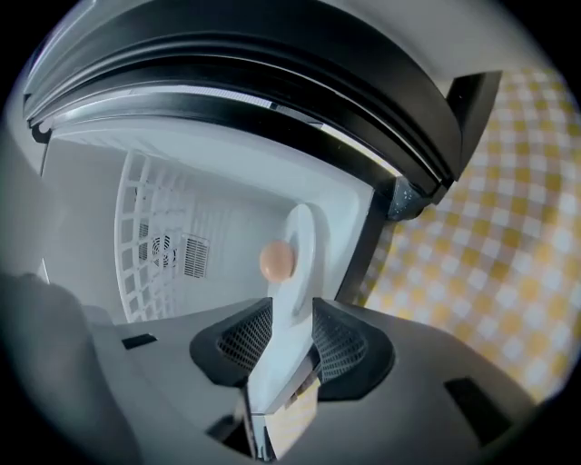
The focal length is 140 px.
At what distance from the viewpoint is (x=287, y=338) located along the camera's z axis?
0.138 metres

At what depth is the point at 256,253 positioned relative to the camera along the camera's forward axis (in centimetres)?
29.5

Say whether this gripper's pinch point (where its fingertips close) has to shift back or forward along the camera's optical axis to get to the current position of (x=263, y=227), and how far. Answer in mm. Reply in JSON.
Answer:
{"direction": "forward", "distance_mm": 181}

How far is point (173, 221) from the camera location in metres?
0.247

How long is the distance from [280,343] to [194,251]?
0.258 meters

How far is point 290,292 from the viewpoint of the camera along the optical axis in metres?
0.156

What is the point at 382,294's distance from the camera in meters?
0.102

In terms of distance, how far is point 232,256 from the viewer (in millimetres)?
288

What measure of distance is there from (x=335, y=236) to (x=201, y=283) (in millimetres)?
330

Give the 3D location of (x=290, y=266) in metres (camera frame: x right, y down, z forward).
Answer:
(-0.003, 0.039, 0.158)

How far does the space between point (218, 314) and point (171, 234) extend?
295 millimetres

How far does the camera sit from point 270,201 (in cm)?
27.7

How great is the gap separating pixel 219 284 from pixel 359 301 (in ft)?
0.983

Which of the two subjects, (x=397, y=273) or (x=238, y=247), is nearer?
(x=397, y=273)

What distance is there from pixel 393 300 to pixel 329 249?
0.069 meters

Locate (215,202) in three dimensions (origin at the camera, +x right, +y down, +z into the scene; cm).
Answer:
(-15.9, -6.5, 26.0)

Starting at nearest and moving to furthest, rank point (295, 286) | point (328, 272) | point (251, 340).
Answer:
point (251, 340) < point (328, 272) < point (295, 286)

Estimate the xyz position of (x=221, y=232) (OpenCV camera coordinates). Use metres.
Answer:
(-0.152, 0.000, 0.274)

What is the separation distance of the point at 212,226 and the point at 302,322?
10.00 inches

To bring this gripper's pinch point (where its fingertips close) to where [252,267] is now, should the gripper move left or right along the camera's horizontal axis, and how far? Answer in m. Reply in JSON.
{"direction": "left", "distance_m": 0.082}

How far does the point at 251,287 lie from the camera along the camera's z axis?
0.306 m

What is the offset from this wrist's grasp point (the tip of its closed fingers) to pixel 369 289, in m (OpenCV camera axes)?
(0.082, 0.001, 0.011)

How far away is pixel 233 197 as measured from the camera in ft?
0.873

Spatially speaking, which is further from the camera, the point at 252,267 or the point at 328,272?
the point at 252,267

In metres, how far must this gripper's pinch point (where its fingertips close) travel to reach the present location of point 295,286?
0.042

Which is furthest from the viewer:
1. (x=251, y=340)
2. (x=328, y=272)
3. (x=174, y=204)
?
(x=174, y=204)

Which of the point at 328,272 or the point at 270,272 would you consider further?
the point at 270,272
